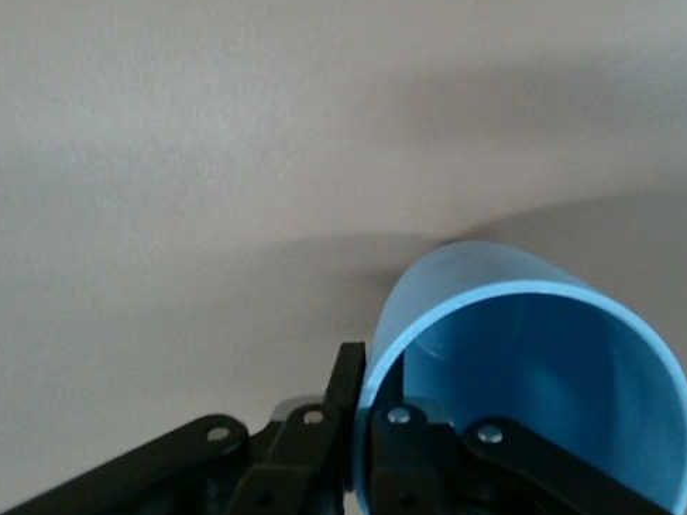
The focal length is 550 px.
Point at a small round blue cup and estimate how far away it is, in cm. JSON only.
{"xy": [501, 333], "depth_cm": 22.3}
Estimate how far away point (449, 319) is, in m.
0.222
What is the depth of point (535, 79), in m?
0.215
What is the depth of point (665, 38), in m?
0.212
